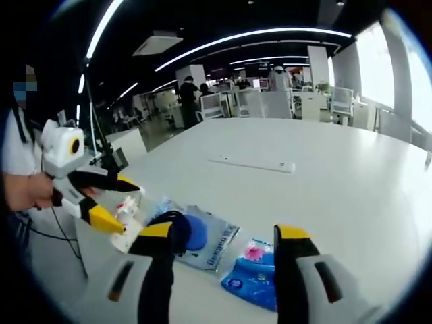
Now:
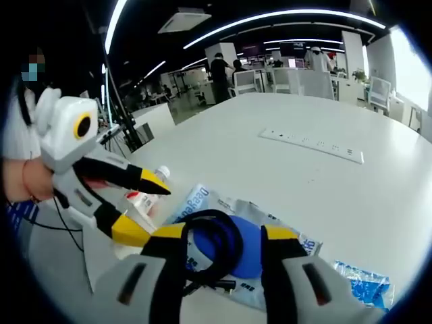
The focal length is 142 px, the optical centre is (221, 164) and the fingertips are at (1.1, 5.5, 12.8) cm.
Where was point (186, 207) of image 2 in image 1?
[157, 211]
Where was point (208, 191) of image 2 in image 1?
[170, 200]
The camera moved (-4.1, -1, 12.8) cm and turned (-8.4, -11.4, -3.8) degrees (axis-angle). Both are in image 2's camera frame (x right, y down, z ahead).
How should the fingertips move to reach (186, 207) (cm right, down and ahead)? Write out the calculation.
Same point in image 1: (157, 211)
Lens distortion: too large to triangulate
Depth ≈ 21.3 cm
Right of the camera ≈ -5.6 cm
Down from the camera ≈ 6.9 cm
Offset = (right, down, depth) - fingertips = (-5.6, 6.9, 21.3) - (1.1, 5.5, 12.8) = (-6.7, 1.4, 8.5) cm
Between the fingers? no
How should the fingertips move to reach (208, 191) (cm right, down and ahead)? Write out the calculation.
Same point in image 1: (170, 200)
Lens distortion: too large to triangulate
Depth ≈ 23.2 cm
Right of the camera ≈ -2.3 cm
Down from the camera ≈ 4.5 cm
Offset = (right, down, depth) - fingertips = (-2.3, 4.5, 23.2) - (1.1, 5.5, 12.8) = (-3.4, -1.0, 10.4) cm
Between the fingers? no
